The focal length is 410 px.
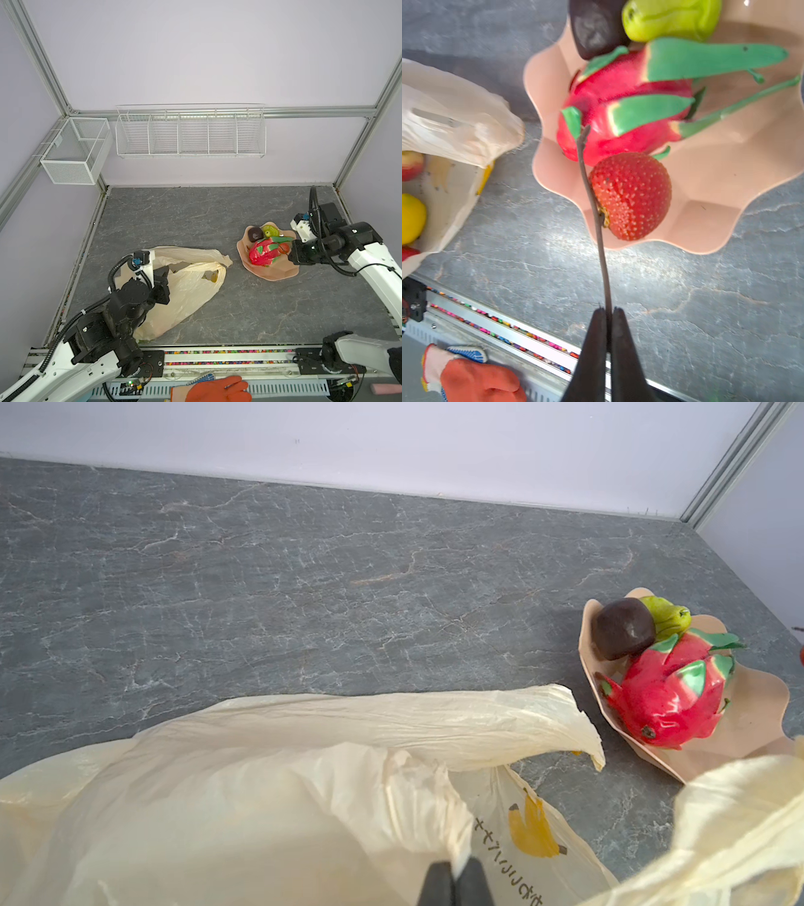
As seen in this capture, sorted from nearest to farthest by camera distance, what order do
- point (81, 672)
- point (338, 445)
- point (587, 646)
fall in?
point (81, 672)
point (587, 646)
point (338, 445)

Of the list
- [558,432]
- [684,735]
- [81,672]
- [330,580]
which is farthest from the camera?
[558,432]

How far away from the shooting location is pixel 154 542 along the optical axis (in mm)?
484

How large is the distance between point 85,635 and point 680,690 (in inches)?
21.02

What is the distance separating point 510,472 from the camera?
677 millimetres

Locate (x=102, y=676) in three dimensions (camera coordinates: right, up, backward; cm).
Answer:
(-25.0, -1.8, -37.5)

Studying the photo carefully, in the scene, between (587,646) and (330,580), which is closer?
(587,646)

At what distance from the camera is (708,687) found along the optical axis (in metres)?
0.34

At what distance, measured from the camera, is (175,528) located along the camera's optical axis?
504 millimetres

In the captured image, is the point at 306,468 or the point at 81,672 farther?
the point at 306,468

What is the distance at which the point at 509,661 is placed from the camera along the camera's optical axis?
460mm

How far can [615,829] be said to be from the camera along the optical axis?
1.158 feet

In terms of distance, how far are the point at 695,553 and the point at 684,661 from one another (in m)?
0.49

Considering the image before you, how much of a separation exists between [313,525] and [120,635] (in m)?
0.25

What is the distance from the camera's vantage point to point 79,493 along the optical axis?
0.51 meters

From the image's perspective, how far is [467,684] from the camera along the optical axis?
0.43 metres

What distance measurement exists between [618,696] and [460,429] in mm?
441

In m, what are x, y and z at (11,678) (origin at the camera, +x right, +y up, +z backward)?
(-0.308, -0.018, -0.363)

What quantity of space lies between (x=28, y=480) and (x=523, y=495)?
67.2cm

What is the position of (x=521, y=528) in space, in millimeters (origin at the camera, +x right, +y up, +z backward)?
(195, 188, -640)

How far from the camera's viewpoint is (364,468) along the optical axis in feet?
2.08

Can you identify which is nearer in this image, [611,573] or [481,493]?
[611,573]

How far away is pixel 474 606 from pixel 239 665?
0.894 ft
